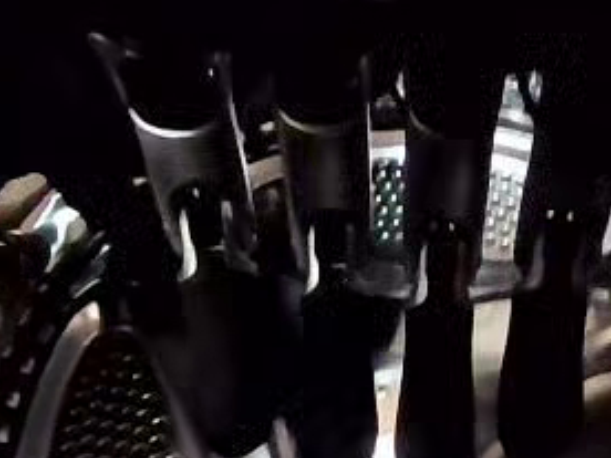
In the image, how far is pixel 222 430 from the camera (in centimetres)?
14.4

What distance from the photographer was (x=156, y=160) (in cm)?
12.1

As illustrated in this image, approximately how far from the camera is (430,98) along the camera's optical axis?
106mm

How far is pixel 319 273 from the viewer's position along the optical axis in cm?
13.6

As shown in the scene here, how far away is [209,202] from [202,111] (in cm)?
1.5

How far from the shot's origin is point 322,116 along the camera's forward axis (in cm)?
11.8

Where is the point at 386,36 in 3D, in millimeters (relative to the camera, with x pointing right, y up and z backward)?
(12, 28, -98)

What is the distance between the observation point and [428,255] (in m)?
0.13

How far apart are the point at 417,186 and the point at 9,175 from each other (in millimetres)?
76

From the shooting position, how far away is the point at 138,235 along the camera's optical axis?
0.14 metres

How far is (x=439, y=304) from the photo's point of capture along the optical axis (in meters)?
0.13

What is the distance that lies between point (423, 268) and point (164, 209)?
0.05 m

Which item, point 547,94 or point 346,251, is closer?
point 547,94

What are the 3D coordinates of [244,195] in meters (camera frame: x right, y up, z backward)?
(-0.010, 0.006, -0.125)

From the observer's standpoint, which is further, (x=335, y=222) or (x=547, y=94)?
(x=335, y=222)

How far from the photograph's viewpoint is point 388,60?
0.343 feet

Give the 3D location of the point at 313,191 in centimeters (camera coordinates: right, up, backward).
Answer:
(0.2, 0.7, -12.8)

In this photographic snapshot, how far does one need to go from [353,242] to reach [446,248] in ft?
0.07

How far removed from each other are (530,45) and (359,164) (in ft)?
0.15
